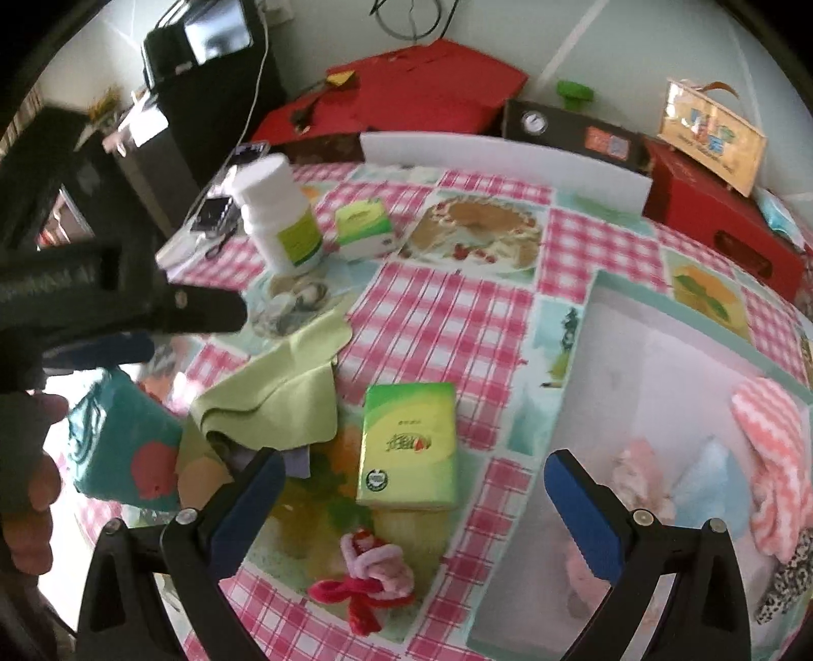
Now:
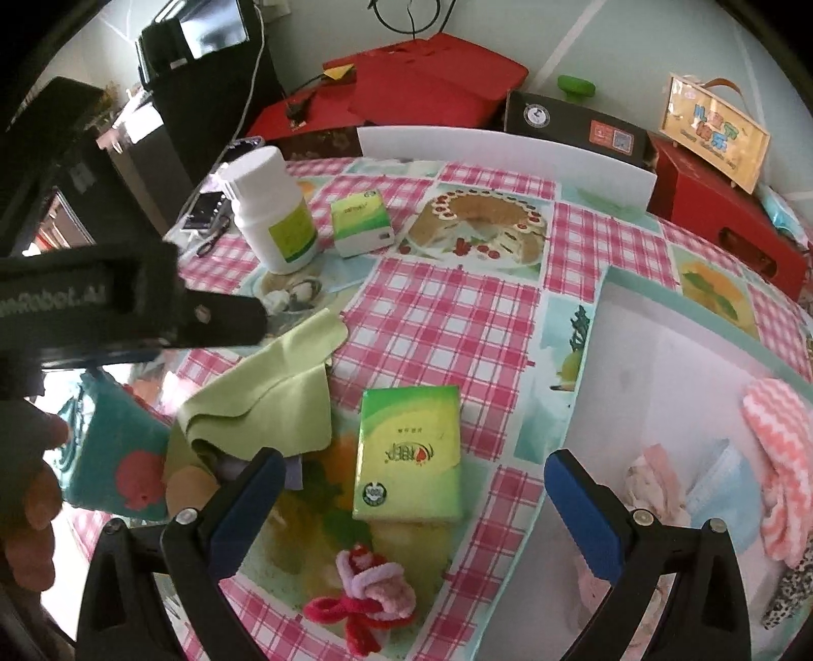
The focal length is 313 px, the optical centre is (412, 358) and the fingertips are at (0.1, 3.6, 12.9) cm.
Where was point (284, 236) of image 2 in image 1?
[292, 242]
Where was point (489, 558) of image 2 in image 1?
[483, 542]
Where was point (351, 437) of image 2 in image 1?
[355, 429]
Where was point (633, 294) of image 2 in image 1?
[623, 297]
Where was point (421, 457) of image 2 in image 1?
[420, 447]
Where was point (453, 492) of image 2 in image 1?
[449, 480]
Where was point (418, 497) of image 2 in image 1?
[417, 484]
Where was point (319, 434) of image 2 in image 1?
[326, 427]
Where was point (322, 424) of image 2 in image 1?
[329, 417]
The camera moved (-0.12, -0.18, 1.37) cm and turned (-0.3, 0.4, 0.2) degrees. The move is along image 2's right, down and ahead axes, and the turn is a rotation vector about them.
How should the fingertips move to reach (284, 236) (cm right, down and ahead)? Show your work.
Same point in image 1: (292, 242)
Lens distortion: too large to triangulate
Depth by eye: about 21.3 cm
Right of the camera: about -9.8 cm
Down from the camera: about -9.4 cm
From the fingertips = (right, down, depth) - fingertips = (-9.8, -9.4, 21.3) - (0.1, 3.6, 12.9) = (-9.9, -13.0, 8.4) cm
If I closed now, would that point be between the fingertips? no
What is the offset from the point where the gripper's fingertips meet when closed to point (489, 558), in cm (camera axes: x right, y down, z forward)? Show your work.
Same point in image 1: (483, 542)
Lens distortion: too large to triangulate
Depth by eye: about 12.4 cm
Right of the camera: about 3.7 cm
Down from the camera: about 9.5 cm
From the fingertips = (right, down, depth) - fingertips = (3.7, 9.5, 12.4) - (0.1, 3.6, 12.9) = (3.6, 5.9, -0.5) cm
If I closed now, would that point be between the fingertips? no
